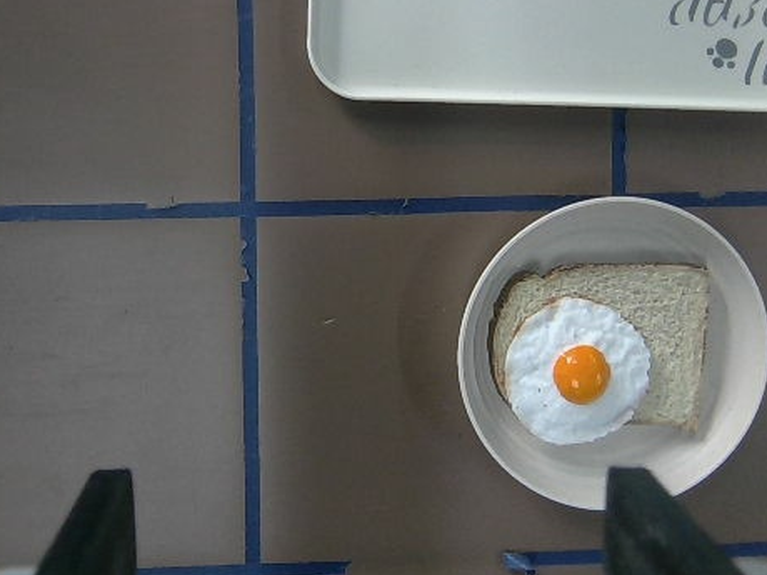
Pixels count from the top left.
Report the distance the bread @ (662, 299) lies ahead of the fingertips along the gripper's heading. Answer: 13.0 inches.
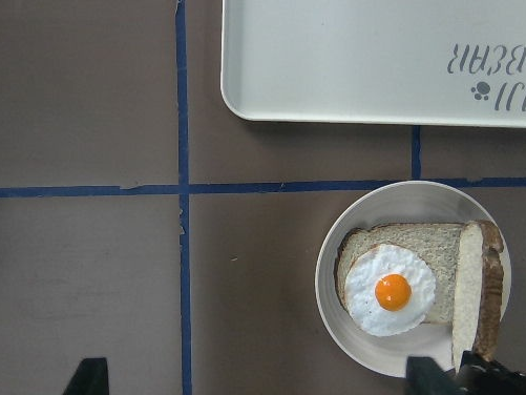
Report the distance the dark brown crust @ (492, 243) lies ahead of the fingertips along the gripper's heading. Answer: 10.4 inches.
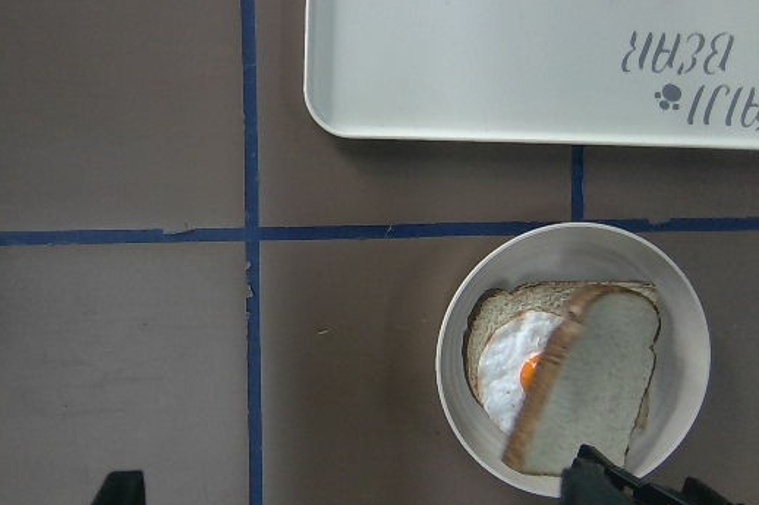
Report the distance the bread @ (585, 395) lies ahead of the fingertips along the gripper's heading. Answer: 12.1 inches.
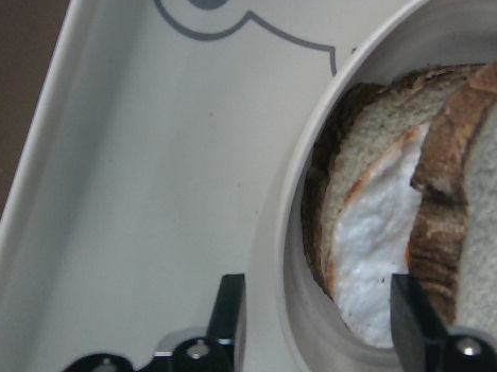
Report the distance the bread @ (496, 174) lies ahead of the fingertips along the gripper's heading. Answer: 1.8 inches.
